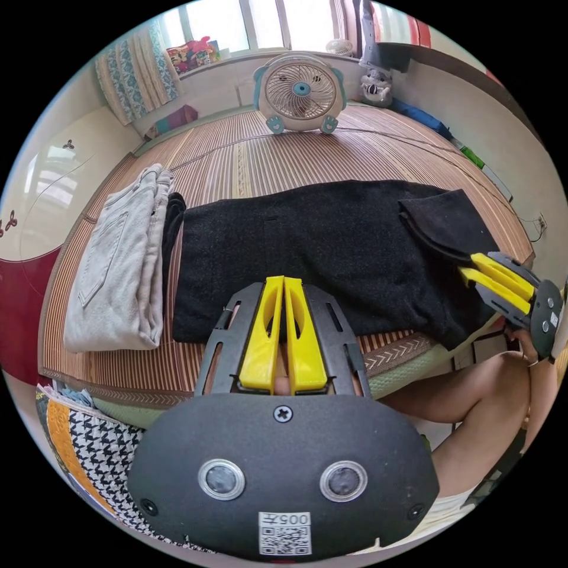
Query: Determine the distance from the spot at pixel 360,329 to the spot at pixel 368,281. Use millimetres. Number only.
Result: 74
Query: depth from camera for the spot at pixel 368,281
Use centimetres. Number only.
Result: 24
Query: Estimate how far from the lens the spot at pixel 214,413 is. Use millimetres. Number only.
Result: 46
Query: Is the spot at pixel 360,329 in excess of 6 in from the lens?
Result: yes
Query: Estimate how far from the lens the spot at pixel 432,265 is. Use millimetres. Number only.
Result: 239
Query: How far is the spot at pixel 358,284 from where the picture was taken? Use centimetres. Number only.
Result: 24
